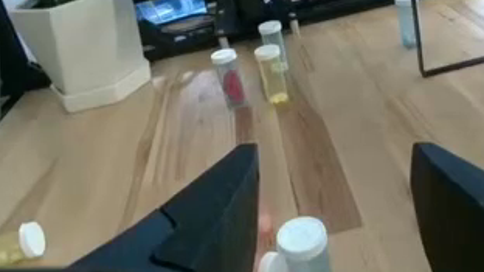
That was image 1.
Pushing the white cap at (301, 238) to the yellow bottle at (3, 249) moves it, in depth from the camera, farther
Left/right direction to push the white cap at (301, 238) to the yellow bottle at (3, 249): left.
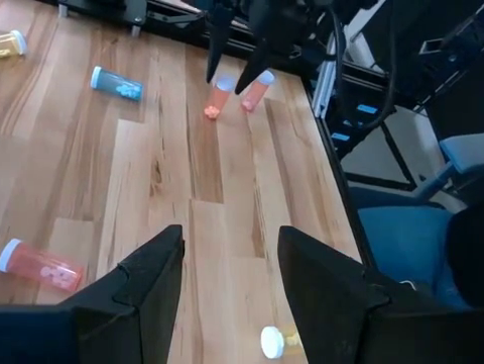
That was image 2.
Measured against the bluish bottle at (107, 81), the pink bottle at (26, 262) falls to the left in the image.
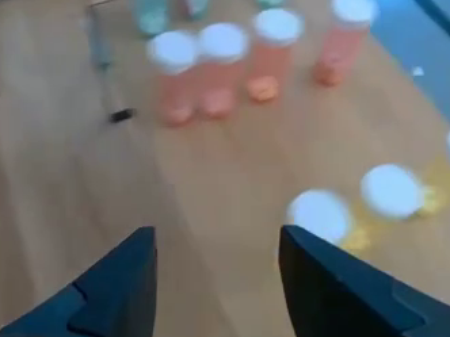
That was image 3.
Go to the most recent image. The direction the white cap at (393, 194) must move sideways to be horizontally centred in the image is left.
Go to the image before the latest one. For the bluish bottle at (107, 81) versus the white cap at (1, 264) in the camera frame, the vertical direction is up.
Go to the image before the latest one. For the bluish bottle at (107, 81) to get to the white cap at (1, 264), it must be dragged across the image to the left.
